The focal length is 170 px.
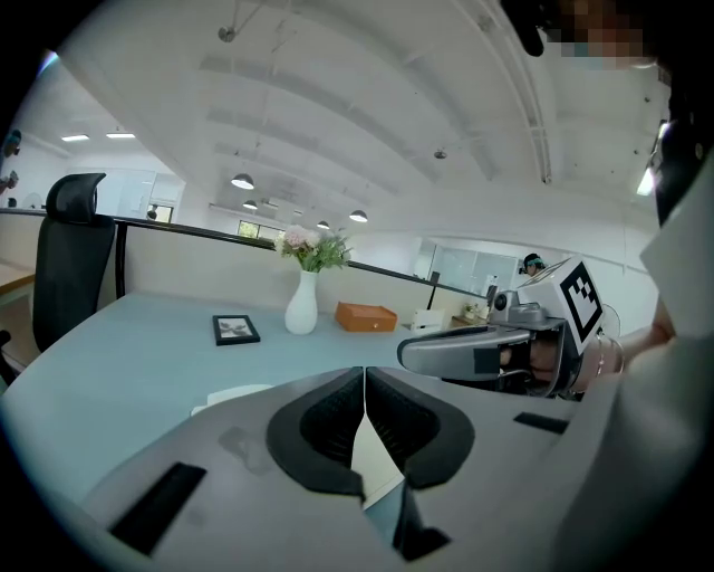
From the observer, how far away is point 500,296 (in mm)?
158

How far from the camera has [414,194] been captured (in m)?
4.327

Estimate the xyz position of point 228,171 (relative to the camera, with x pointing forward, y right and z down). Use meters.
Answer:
(3.258, -3.525, -3.033)

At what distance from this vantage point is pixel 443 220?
12.015 ft

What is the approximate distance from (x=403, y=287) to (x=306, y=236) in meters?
0.786

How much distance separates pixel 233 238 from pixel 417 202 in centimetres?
472.2

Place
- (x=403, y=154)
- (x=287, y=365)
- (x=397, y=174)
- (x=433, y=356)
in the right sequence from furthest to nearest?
(x=397, y=174), (x=403, y=154), (x=287, y=365), (x=433, y=356)

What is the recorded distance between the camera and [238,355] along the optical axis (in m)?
0.315

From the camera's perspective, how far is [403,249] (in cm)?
465.6

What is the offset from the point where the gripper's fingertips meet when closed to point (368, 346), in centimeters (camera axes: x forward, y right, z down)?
(43.7, 1.7, 15.2)

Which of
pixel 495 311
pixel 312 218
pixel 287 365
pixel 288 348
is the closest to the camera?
pixel 495 311

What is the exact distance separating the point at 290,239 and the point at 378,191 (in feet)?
17.606

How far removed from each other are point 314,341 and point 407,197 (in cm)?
509.0

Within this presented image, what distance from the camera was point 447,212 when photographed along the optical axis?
357.6cm

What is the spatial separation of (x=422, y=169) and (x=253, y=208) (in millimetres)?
5247

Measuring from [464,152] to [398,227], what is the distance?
2.559 m

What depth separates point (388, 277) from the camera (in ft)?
3.227

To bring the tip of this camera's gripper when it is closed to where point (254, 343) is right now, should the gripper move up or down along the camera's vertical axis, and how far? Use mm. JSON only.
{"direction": "down", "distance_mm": 96}

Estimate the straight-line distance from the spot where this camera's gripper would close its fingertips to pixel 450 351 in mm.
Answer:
62

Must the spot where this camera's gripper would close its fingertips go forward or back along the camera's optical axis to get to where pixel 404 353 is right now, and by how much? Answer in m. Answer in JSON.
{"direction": "forward", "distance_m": 0.026}

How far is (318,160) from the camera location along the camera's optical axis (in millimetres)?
3643

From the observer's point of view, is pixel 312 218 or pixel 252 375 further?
pixel 312 218

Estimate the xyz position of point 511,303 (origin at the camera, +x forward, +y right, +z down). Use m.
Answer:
(0.145, 0.161, 0.019)

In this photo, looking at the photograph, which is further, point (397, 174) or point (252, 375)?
point (397, 174)

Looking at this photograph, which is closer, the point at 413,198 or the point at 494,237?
the point at 494,237

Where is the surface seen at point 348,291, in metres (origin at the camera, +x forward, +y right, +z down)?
(0.843, -0.064, 0.026)

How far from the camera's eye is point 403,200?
4605mm
